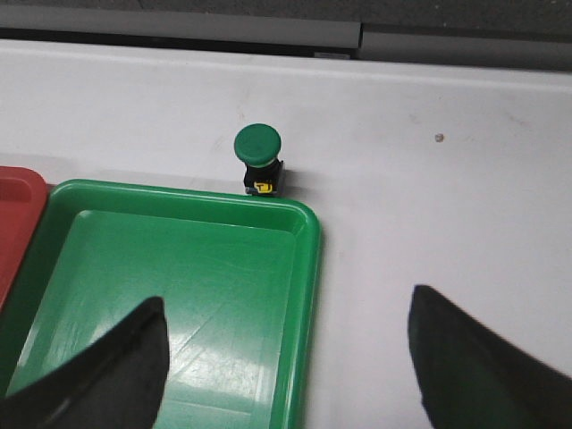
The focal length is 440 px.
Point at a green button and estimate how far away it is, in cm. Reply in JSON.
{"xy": [256, 142], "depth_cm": 35.0}
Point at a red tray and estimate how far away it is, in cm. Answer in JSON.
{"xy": [22, 187], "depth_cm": 40.7}
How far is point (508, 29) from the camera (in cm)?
40.6
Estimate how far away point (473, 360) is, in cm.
8.0
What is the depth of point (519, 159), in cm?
41.2
